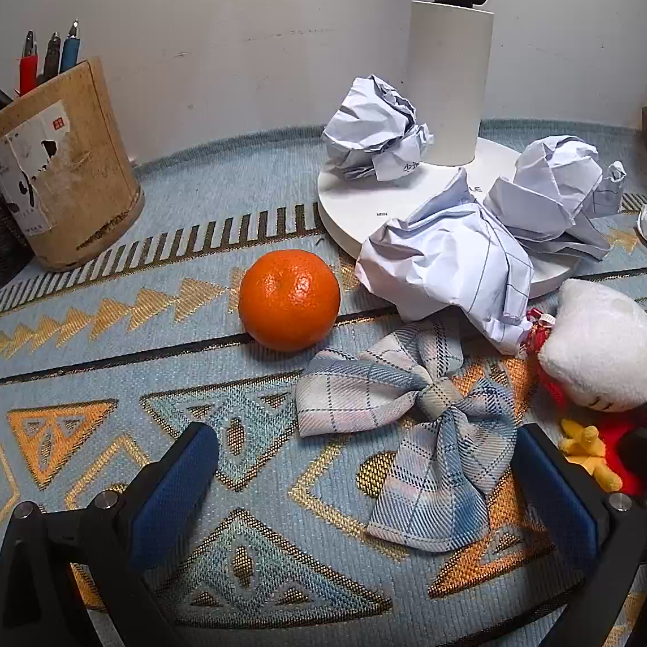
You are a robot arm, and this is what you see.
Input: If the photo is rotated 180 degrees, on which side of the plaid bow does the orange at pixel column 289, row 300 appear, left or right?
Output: right
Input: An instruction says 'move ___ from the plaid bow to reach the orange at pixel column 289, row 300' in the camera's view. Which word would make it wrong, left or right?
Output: right
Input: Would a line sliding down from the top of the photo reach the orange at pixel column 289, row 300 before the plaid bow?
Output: yes
